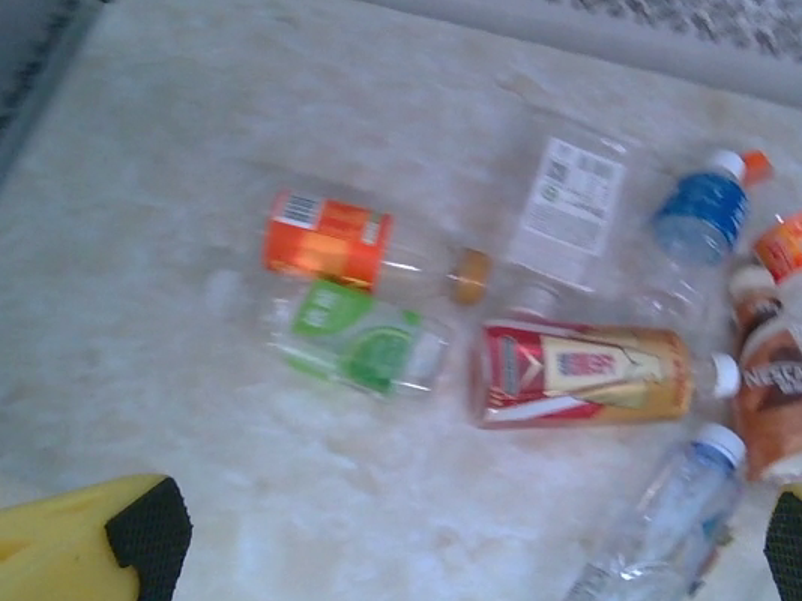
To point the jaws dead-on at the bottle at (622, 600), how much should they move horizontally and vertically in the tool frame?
9.7cm to the right and 27.6cm down.
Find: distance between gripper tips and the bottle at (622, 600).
Around 34.7cm.
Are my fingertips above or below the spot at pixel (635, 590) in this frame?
Above.
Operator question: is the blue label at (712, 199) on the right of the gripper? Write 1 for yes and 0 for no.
1
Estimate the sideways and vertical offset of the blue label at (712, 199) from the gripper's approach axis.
17.7cm to the right and 5.7cm down.
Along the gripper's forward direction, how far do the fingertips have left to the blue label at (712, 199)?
Around 35.7cm.
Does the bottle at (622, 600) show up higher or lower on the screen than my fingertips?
Lower.
